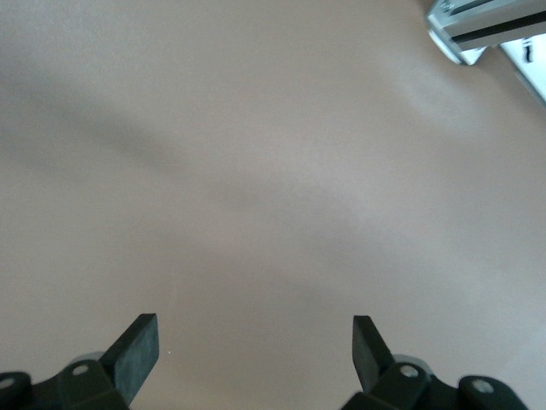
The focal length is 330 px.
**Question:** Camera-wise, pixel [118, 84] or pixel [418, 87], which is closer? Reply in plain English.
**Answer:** Pixel [118, 84] is nearer the lens.

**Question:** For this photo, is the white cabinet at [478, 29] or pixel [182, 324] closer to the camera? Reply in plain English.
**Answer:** The nearer one is the white cabinet at [478, 29].

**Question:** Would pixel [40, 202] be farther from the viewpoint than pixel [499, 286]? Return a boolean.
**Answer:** false

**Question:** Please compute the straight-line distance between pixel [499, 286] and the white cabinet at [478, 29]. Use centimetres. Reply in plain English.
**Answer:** Straight line: 36.7 cm.

